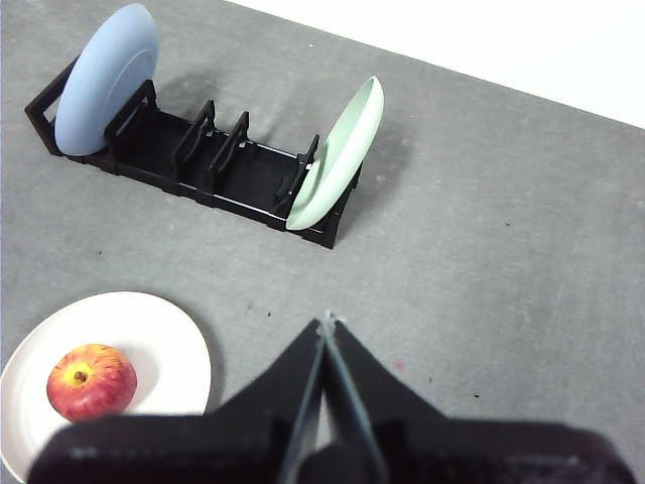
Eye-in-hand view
Looking through the camera, point x=113, y=349 is about 0.439 m away.
Along the camera's viewing axis, point x=297, y=66 is 0.760 m out.
The camera is separated from point x=195, y=395 by 0.477 m.
Measured point to point, point x=621, y=171 and point x=195, y=395 are 0.692 m apart.
The segment joining point x=257, y=97 and point x=113, y=349 has a length of 0.437 m.
The distance from the camera to point x=257, y=97 exceeds that to point x=448, y=414 by 0.218 m.
The straight-line distance between point x=448, y=414 and point x=297, y=66 is 0.579 m.
